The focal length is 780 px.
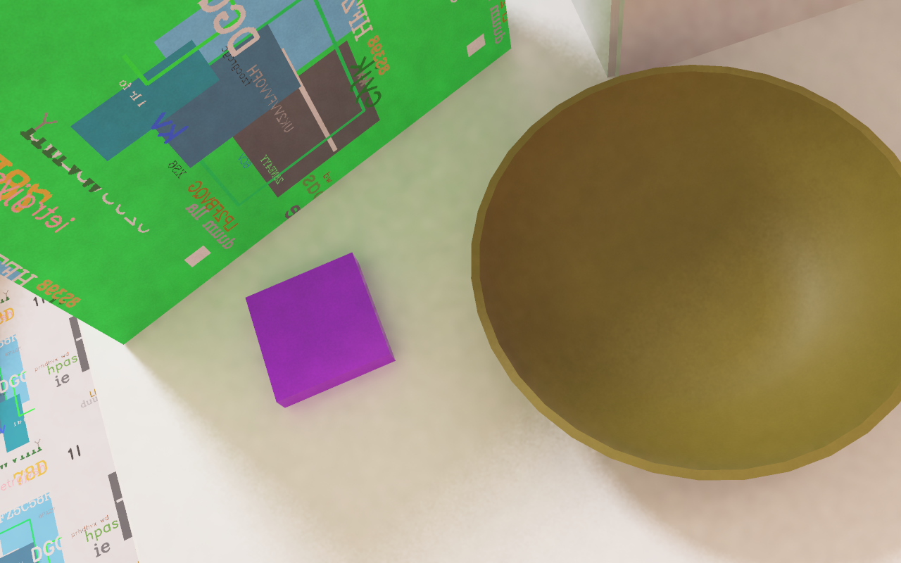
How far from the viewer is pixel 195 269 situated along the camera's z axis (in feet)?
1.06

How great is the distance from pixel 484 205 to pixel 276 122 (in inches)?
3.33

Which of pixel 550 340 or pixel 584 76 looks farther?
pixel 584 76

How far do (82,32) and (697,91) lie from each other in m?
0.21

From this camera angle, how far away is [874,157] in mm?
267

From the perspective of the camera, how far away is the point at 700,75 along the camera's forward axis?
0.29m

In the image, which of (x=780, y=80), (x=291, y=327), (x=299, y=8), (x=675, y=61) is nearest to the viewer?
(x=299, y=8)

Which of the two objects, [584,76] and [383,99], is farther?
[584,76]

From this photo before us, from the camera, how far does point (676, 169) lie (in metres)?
0.31

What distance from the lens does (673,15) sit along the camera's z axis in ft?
1.02

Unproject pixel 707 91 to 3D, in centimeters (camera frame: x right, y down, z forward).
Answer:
(9.7, -7.1, 29.2)

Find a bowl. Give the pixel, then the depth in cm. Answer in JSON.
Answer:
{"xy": [697, 271], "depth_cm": 29.8}

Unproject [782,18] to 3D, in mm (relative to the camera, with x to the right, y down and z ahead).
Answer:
(142, -112, 333)

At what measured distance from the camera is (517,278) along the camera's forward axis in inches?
11.41

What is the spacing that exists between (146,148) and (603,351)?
0.580ft

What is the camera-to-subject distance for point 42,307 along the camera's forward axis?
4.269ft

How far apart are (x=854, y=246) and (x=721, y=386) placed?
68 millimetres

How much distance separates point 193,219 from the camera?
0.985 feet
